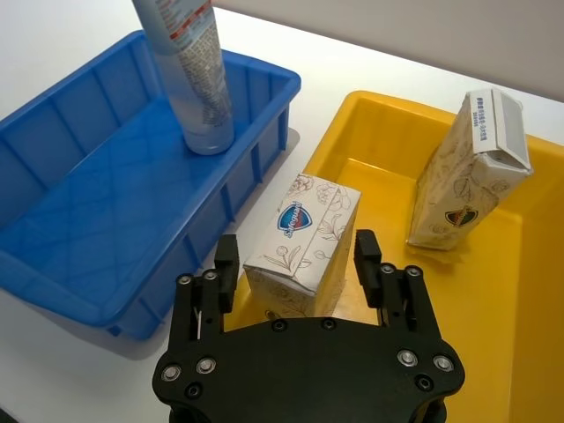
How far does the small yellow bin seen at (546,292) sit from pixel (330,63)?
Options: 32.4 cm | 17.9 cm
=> 32.4 cm
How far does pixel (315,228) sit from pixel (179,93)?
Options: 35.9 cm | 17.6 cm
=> 17.6 cm
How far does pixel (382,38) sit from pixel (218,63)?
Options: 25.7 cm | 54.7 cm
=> 25.7 cm
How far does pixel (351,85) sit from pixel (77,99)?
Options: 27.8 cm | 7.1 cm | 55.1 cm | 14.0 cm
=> 27.8 cm
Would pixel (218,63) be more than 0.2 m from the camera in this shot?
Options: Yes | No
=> Yes
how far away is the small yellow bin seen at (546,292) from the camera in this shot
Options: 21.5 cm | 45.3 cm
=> 21.5 cm
